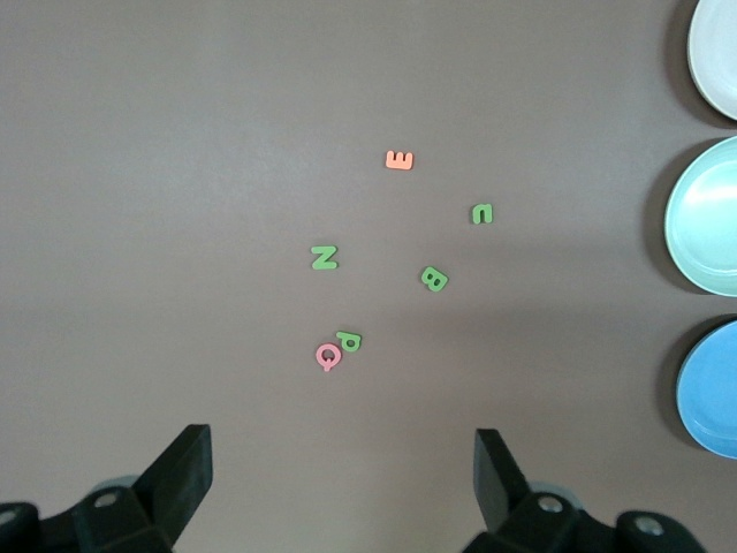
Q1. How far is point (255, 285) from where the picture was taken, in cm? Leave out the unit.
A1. 59.1

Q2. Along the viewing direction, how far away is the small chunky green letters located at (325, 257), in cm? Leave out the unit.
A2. 58.1

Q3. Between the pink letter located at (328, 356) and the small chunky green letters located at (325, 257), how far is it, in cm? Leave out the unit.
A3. 13.4

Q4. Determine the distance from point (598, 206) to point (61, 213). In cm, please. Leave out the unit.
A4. 69.5

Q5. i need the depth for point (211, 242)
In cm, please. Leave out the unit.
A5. 58.3

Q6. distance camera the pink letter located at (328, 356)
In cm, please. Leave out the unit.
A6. 60.2

